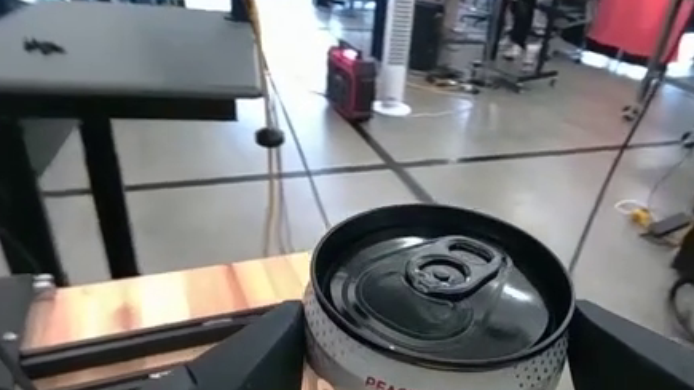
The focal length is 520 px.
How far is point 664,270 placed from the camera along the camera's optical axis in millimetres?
2138

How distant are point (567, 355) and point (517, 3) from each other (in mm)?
4994

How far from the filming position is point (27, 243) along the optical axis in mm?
870

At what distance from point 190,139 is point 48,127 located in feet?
7.16

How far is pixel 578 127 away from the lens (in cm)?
371.9

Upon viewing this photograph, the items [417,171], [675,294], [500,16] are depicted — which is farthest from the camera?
[500,16]

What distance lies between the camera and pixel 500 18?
4.50m

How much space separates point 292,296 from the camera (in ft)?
1.91

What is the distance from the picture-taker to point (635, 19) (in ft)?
15.89

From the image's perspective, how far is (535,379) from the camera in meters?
0.09

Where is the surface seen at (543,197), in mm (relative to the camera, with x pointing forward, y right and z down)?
(2696, 1059, 12)

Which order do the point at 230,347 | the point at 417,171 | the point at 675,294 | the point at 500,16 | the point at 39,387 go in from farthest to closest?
the point at 500,16 > the point at 417,171 > the point at 675,294 > the point at 39,387 > the point at 230,347

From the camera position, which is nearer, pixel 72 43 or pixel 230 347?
pixel 230 347

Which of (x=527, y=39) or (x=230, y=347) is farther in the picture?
(x=527, y=39)

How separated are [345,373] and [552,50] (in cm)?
588.3

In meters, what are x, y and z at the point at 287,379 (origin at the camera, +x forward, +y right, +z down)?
(0.089, -0.010, 0.032)

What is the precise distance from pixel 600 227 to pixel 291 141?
1.77 metres

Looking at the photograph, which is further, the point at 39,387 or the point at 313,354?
the point at 39,387

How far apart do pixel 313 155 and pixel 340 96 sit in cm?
74.8

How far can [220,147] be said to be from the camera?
9.747 feet

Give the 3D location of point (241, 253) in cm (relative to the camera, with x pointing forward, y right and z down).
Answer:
(210.2, -41.7, 23.7)

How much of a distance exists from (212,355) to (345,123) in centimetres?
337.8

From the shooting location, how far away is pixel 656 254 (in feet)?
7.39
